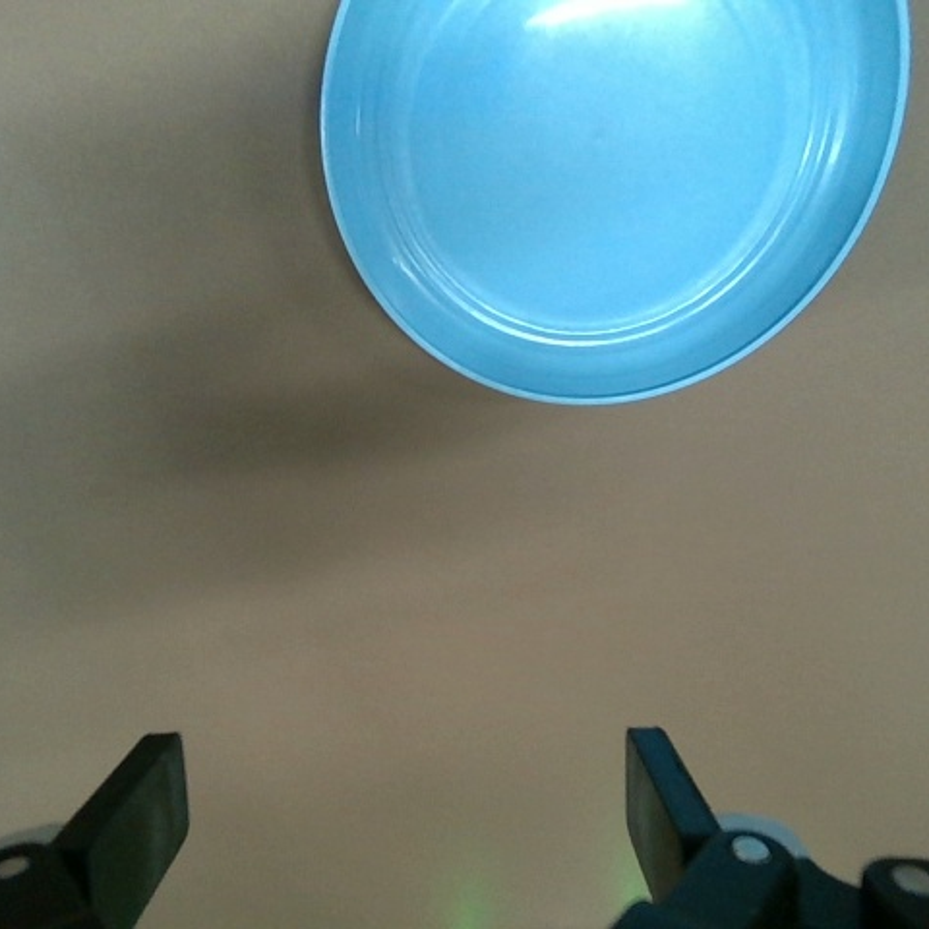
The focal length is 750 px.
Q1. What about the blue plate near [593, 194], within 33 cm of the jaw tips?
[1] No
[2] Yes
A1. 2

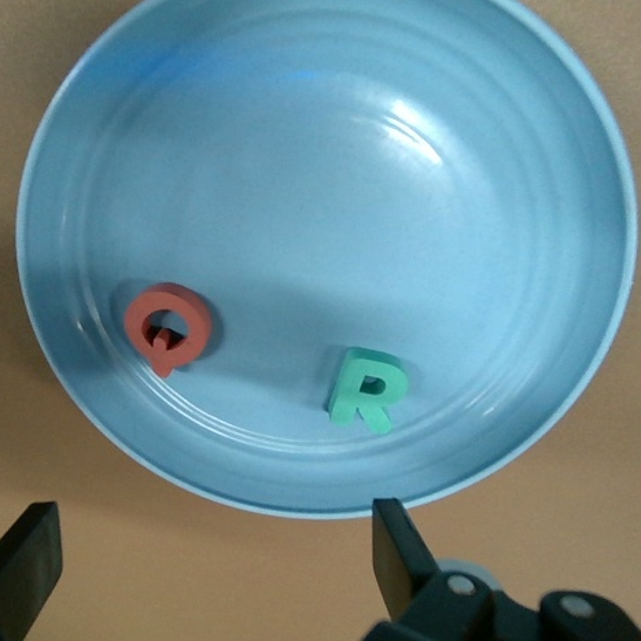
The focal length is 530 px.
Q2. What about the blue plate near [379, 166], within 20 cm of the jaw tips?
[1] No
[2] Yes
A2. 2

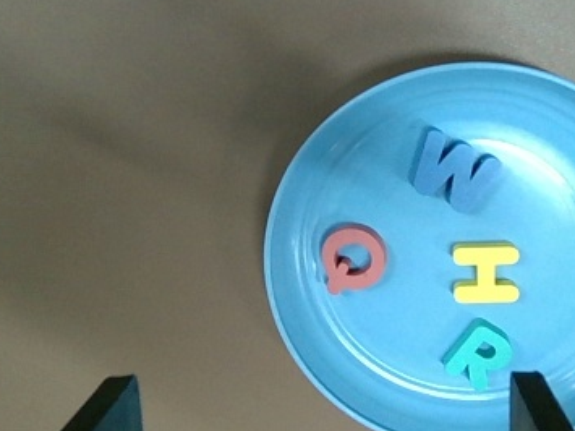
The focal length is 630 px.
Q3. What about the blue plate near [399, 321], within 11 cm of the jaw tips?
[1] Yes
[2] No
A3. 2

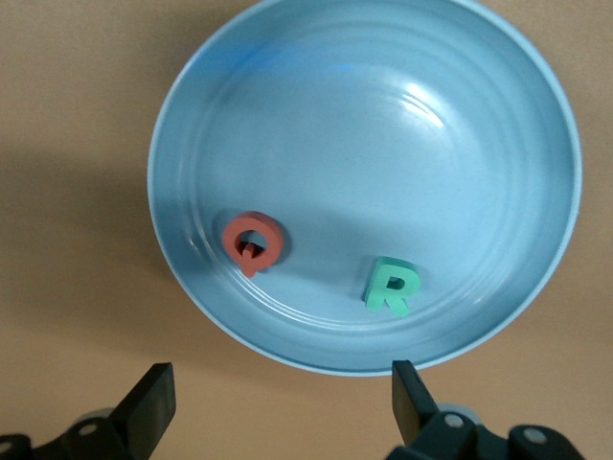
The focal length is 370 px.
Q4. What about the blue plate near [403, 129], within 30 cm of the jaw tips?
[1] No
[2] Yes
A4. 2

